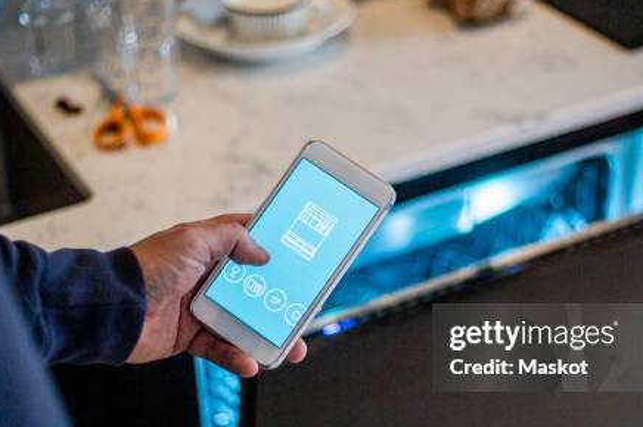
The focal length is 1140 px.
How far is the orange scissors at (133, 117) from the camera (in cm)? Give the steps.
Opposite edges: (93, 131), (169, 131)
True size parallel to the image plane ≈ 8.3 cm
Size in pixels = 169 - 93 = 76 px
Depth = focal length × true size / size in pixels = 1140 × 8.3 / 76 = 124.5 cm
